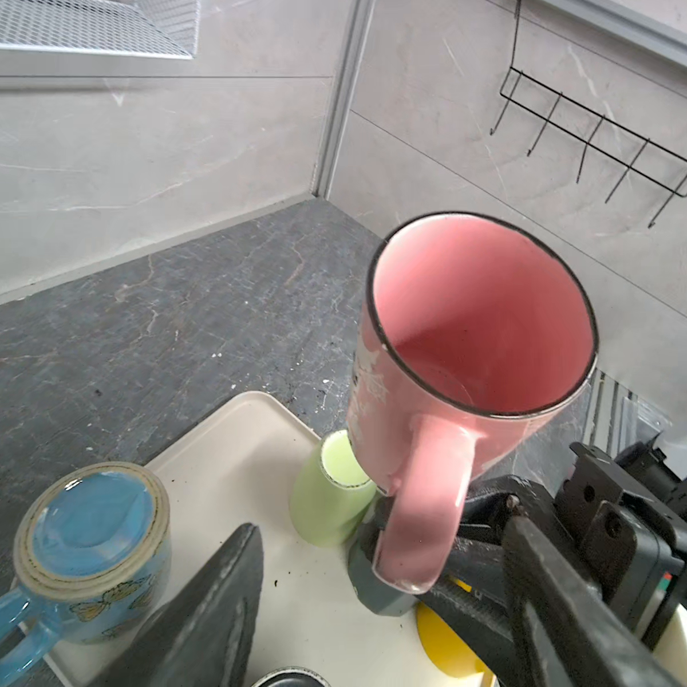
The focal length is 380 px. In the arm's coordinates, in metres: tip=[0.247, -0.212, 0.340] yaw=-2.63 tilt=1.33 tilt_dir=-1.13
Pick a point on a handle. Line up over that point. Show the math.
Handle: pixel (420, 505)
Going straight down, the gripper lands: below the image
Gap right in the image ≈ 0.012 m
Gap up in the image ≈ 0.011 m
Image right, in the arm's axes = (cos(yaw), sin(yaw)) = (cos(-2.63), sin(-2.63)) = (-0.872, -0.490)
Image up, in the arm's axes = (-sin(yaw), cos(yaw)) = (0.490, -0.872)
Move = gap right × image right + gap up × image up = 0.012 × (-0.872, -0.490) + 0.011 × (0.490, -0.872) = (-0.005, -0.015) m
Goal = tip + move = (0.247, -0.212) + (-0.005, -0.015) = (0.242, -0.227) m
Length of the move = √((-0.005)² + (-0.015)²) = 0.016 m
Lined up already (within 0.02 m)? 0.016 < 0.02, so yes
